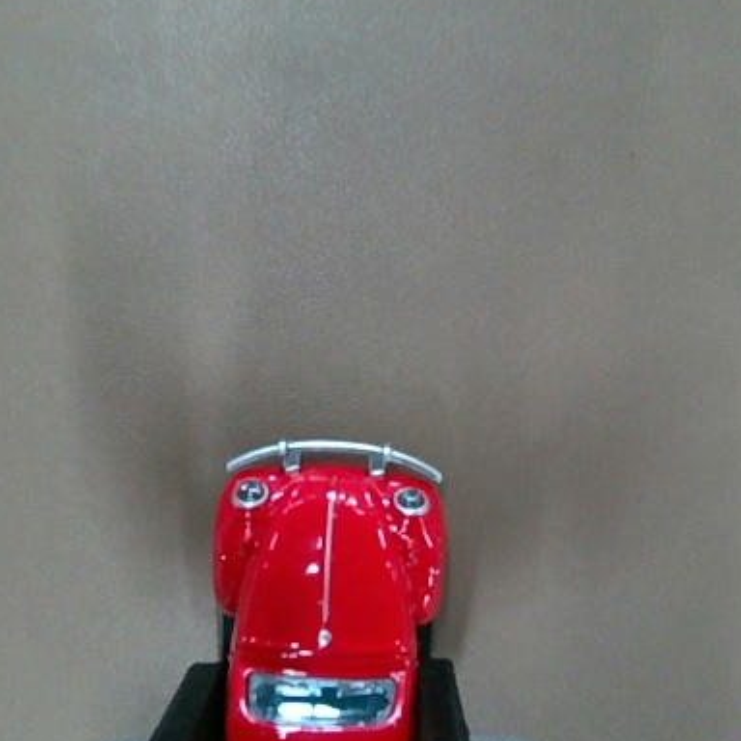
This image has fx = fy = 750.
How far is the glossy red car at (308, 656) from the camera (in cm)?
13.2
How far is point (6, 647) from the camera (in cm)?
16.5
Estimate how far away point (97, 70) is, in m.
0.148
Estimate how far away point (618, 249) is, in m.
0.154
